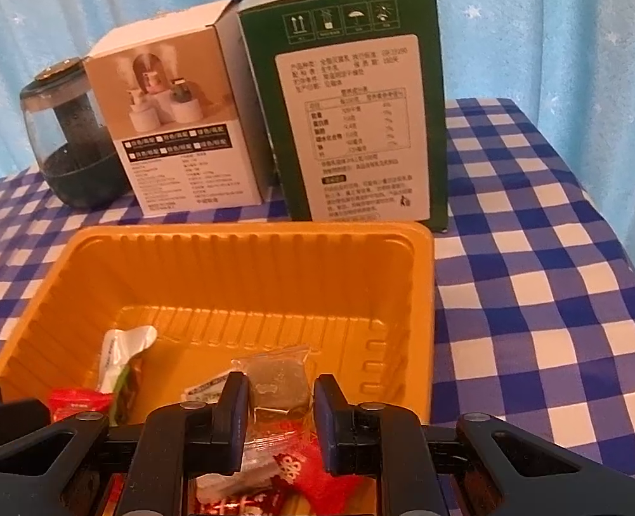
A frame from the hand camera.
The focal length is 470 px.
distance camera the tray at x=257, y=264
Reply in plain English.
Close to 13 inches.
depth of the round brown snack at x=279, y=382
Reply in plain English.
Its depth is about 12 inches.
Could you estimate how far the point at x=297, y=151 is from the camera? Reply in plain English.
13 inches, roughly.
Looking at this photo, is the point at x=395, y=330 or the point at x=228, y=330 farther from where the picture was taken? Reply in plain English.
The point at x=228, y=330 sits farther back.
Now determine: the point at x=302, y=476 or the point at x=523, y=342, which is farther from the camera? Reply in plain English.
Probably the point at x=523, y=342.
